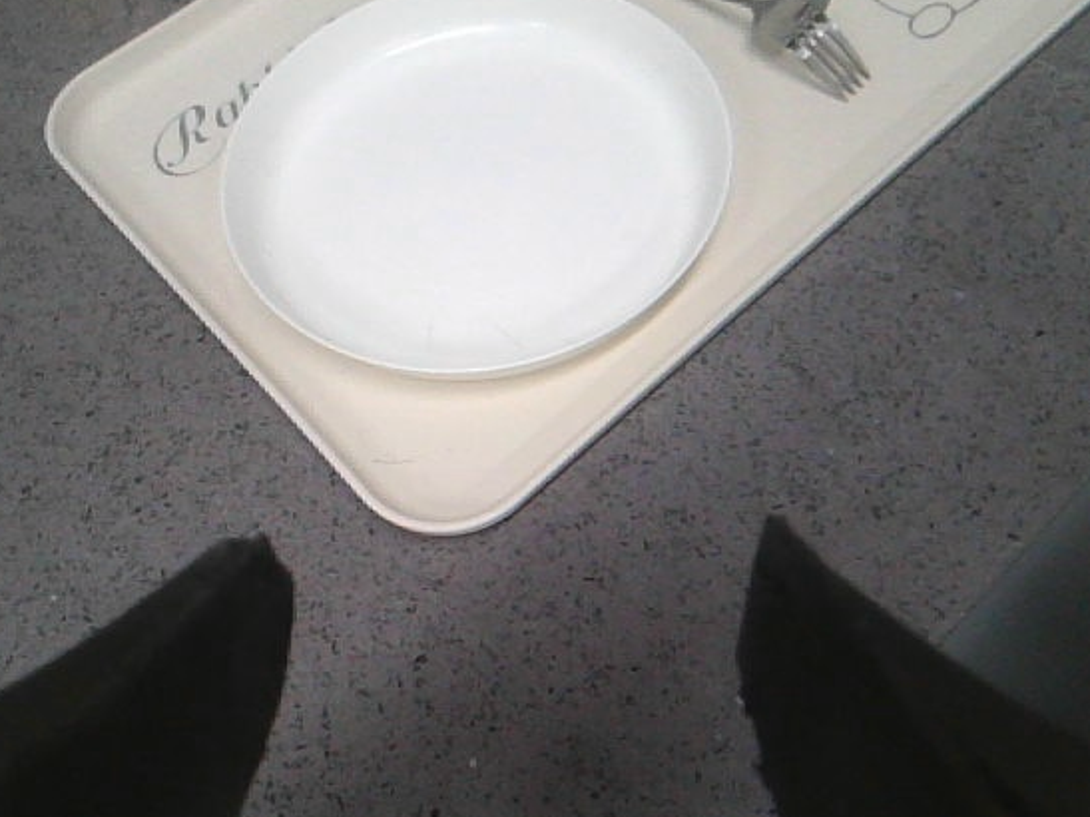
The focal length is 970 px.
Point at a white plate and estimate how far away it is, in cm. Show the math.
Location: (477, 174)
Edge pixels: (224, 177), (728, 177)
Apparent size = 728 - 224 = 504 px
True size ≈ 18.2 cm
Depth = focal length × true size / apparent size = 970 × 18.2 / 504 = 35.0 cm
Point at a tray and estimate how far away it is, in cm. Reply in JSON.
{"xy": [445, 457], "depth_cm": 31.6}
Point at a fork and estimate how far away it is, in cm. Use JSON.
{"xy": [790, 22], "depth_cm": 37.7}
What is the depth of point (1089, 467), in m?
0.294
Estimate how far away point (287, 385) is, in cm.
33.3
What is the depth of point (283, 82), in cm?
38.0
